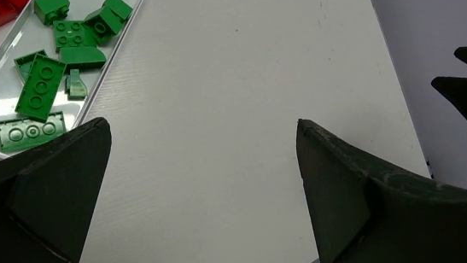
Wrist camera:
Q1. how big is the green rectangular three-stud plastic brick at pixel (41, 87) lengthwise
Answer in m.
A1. close to 0.064 m

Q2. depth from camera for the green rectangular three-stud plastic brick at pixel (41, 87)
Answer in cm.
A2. I'd say 35.1 cm.

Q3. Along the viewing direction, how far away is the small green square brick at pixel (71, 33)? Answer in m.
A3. I'd estimate 0.384 m.

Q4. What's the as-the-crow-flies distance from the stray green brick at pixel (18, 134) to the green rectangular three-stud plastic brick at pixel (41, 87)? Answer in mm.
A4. Just about 54 mm.

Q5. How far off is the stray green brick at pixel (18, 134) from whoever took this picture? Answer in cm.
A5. Looks like 34.8 cm.

